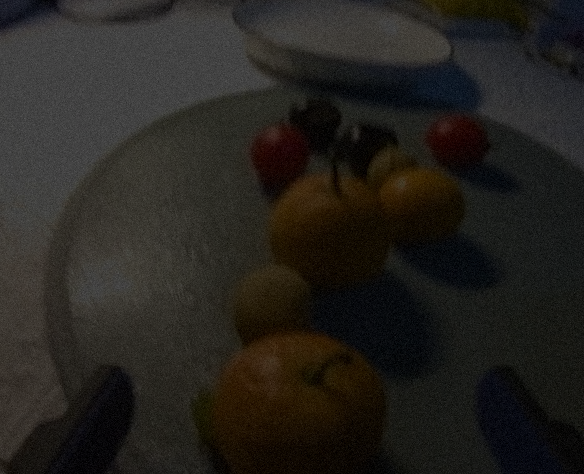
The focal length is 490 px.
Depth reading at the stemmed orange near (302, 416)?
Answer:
About 0.103m
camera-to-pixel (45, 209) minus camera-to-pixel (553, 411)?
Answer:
About 0.051m
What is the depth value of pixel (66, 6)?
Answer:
About 0.409m
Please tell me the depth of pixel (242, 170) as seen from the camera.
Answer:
About 0.236m
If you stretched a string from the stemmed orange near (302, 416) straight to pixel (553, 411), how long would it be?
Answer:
About 0.102m
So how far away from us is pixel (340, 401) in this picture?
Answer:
About 0.107m
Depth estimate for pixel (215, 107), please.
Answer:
About 0.284m
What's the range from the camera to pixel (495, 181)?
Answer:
About 0.256m
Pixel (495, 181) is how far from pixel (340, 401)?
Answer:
About 0.194m
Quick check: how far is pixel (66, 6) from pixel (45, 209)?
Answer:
About 0.321m
